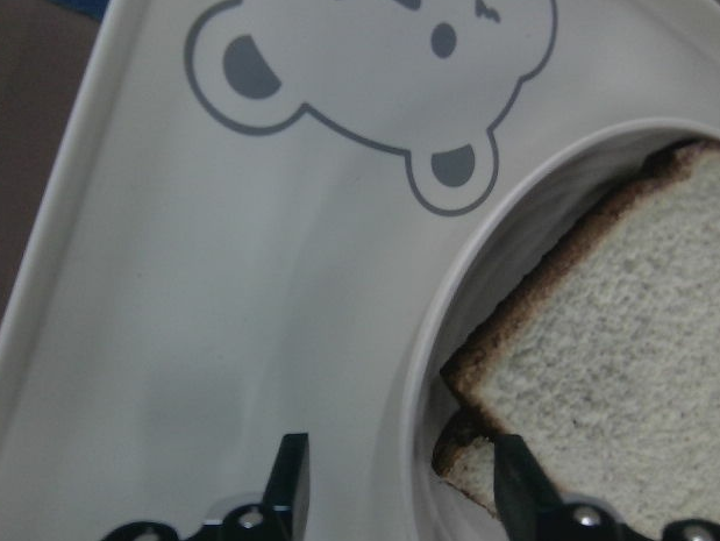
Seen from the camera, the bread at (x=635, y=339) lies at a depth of sixteen centimetres.
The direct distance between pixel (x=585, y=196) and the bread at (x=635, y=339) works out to five centimetres.
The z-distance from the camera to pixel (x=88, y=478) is fourteen centimetres.
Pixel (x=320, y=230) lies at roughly sixteen centimetres from the camera.
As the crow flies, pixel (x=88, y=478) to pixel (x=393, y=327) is ten centimetres.
